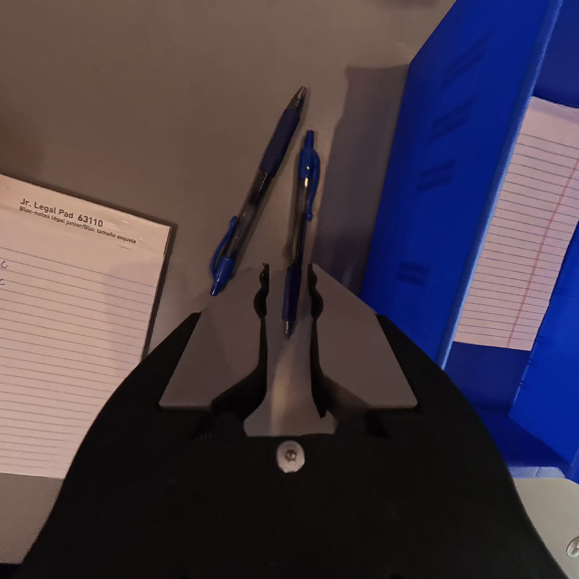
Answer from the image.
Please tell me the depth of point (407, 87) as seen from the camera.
Around 16 cm
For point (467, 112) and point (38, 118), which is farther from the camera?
Point (38, 118)
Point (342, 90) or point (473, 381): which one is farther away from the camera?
Point (473, 381)
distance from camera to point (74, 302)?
Around 16 cm
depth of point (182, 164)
Around 15 cm
